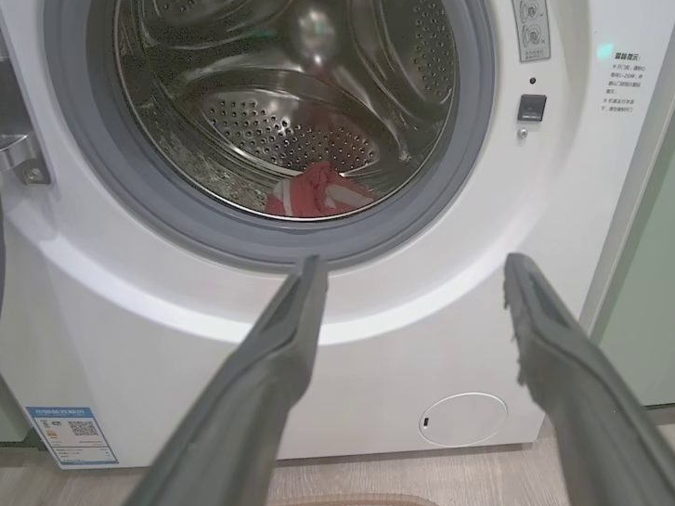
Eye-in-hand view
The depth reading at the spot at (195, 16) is 35 centimetres.
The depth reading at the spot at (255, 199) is 45 centimetres.
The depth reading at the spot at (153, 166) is 44 centimetres.
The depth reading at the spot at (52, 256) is 44 centimetres.
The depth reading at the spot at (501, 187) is 39 centimetres.
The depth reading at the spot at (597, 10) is 29 centimetres.
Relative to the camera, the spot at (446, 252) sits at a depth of 44 centimetres.
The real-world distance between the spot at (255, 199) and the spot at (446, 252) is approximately 19 centimetres.
